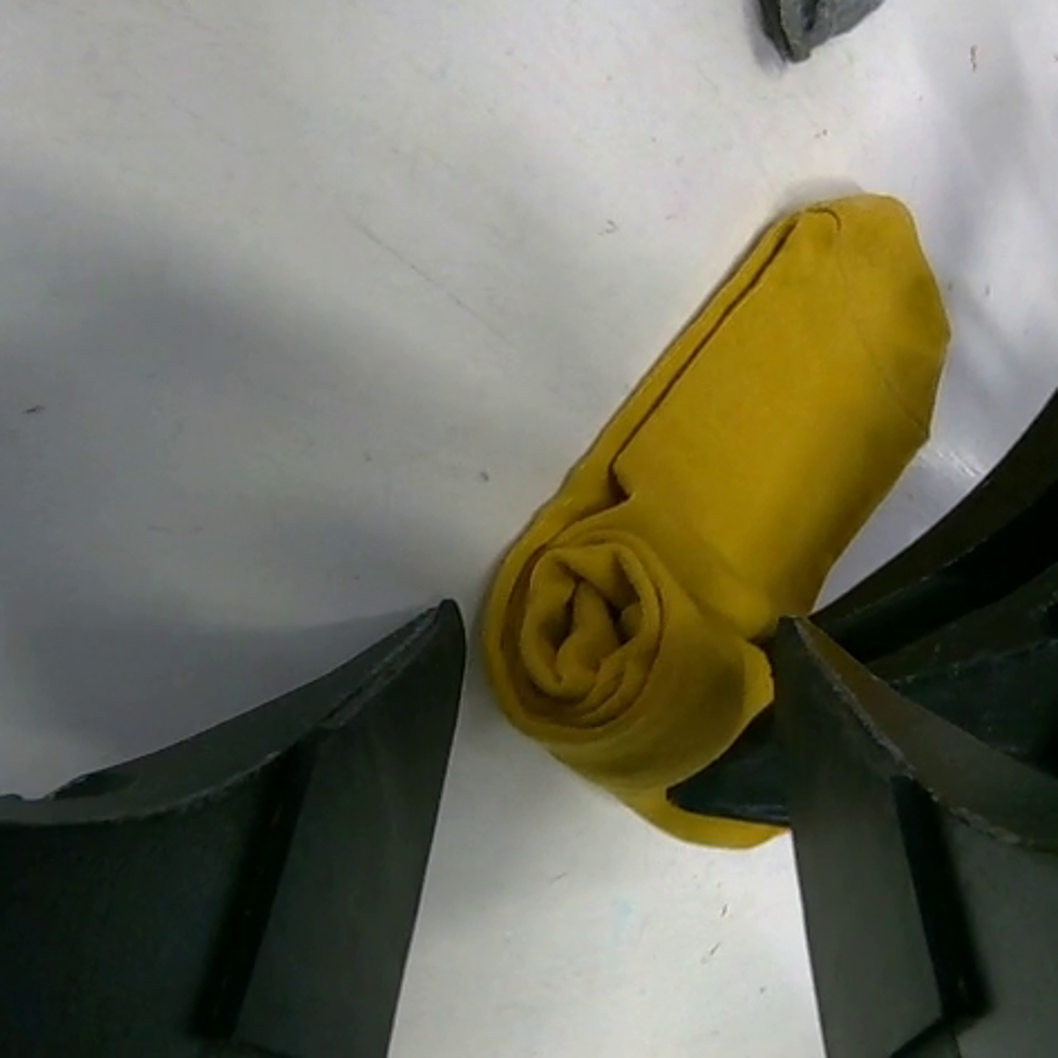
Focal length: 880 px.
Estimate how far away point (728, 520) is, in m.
0.186
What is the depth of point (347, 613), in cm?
13.9
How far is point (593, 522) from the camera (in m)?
0.162
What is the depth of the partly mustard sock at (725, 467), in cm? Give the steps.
Actual span ≈ 12.7 cm
Opposite edges: (604, 786), (825, 205)
Apparent span = √((825 - 604)² + (786 - 205)²) = 622 px
Distance = focal length × actual span / apparent span = 880 × 12.7 / 622 = 18.0 cm
